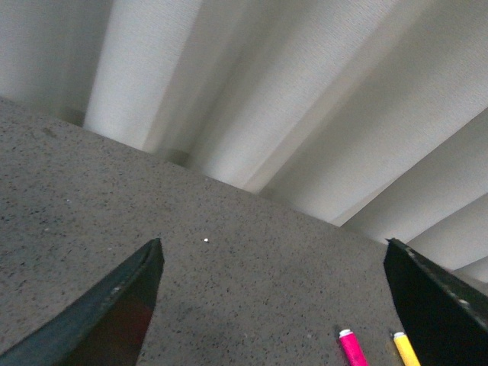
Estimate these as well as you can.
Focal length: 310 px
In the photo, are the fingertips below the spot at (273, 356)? No.
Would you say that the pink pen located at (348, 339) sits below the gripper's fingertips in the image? Yes.
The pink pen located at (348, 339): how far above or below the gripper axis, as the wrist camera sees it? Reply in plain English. The tool-frame vertical offset from the gripper line to the pink pen located at (348, 339) comes out to 22.5 centimeters down.
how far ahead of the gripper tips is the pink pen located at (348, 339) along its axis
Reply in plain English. For the fingertips to be even with the pink pen located at (348, 339), the arm must advance 11.5 centimeters.
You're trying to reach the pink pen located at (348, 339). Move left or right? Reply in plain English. To grasp the pink pen located at (348, 339), the jaws have to slide right.
